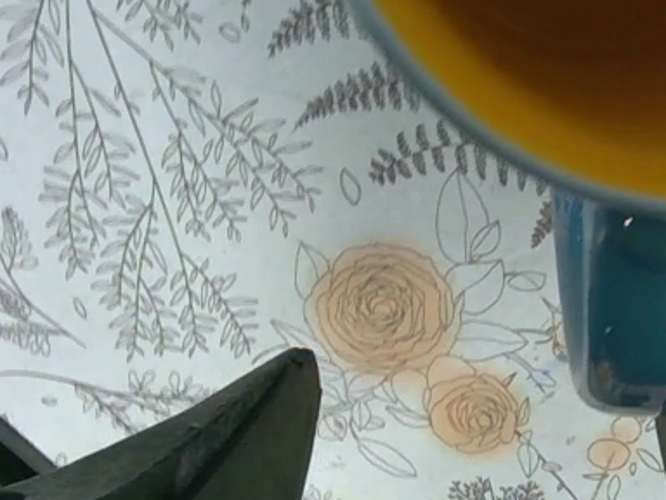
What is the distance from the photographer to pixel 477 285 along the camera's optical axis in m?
0.20

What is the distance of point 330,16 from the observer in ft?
0.60

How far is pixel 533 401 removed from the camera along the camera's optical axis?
0.21 meters

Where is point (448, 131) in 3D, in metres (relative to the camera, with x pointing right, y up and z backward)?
(0.029, 0.030, -0.186)

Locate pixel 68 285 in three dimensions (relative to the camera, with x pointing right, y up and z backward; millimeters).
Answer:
(-70, -10, -222)

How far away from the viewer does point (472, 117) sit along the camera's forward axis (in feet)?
0.23

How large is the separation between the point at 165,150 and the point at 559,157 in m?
0.15

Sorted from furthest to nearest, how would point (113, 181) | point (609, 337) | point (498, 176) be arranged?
1. point (113, 181)
2. point (498, 176)
3. point (609, 337)

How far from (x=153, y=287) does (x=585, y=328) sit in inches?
5.92

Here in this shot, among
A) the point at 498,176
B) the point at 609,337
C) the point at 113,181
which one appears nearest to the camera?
the point at 609,337

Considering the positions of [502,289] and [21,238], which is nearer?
[502,289]

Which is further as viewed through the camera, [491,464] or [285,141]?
[491,464]

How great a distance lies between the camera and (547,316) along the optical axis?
0.653 ft

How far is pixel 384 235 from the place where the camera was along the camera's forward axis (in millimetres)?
200

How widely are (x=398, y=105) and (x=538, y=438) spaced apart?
0.343 feet

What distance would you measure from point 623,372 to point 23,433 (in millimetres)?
204

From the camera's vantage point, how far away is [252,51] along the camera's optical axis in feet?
0.62

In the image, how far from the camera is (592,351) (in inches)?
3.53

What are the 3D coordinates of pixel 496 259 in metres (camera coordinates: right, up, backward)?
(0.044, -0.002, -0.196)

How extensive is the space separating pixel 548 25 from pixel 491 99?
0.351 ft

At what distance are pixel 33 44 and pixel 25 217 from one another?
46 mm

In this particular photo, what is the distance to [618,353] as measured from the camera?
0.287ft
